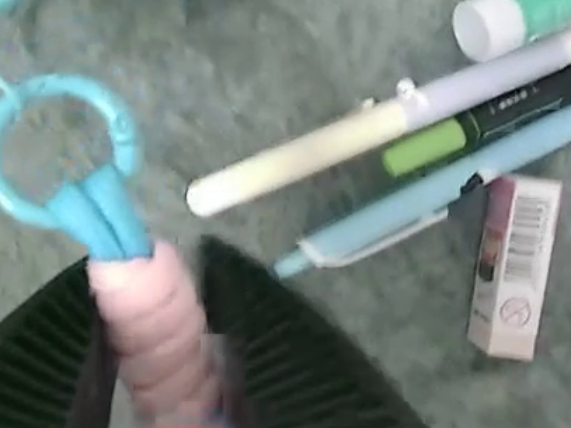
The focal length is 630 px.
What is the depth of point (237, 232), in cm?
20.6
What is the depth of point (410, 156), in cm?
20.2
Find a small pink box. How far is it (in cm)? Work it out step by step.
Position in the image: (512, 264)
Opposite edges: (498, 356), (527, 176)
Span in pixels = √((527 - 498)² + (356 - 176)²) = 182 px
Real span ≈ 5.9 cm
Depth = focal length × real span / span in pixels = 630 × 5.9 / 182 = 20.4 cm
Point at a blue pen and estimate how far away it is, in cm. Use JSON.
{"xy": [453, 188], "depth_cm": 20.3}
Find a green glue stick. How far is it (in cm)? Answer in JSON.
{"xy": [559, 7], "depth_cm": 19.2}
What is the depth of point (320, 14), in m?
0.201
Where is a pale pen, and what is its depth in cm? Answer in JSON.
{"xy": [383, 134], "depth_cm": 20.0}
